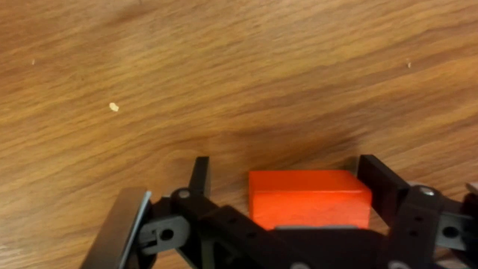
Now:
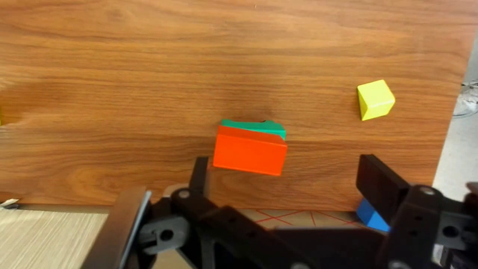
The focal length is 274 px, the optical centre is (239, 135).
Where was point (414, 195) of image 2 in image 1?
on the gripper
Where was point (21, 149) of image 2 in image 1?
out of view
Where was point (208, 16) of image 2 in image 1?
[320, 116]
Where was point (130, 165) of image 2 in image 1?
out of view
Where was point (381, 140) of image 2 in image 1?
out of view
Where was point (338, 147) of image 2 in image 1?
out of view
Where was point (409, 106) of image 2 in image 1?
out of view
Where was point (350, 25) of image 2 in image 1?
out of view
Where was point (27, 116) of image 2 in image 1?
out of view
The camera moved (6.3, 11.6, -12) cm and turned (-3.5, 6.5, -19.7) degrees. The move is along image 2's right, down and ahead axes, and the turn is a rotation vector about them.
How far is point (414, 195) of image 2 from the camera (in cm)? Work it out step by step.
Same point in image 1: it moves with the camera, so can't triangulate
Depth ≈ 11.2 cm
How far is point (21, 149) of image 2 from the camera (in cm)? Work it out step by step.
Same point in image 1: out of view, so can't triangulate
Depth ≈ 32.2 cm
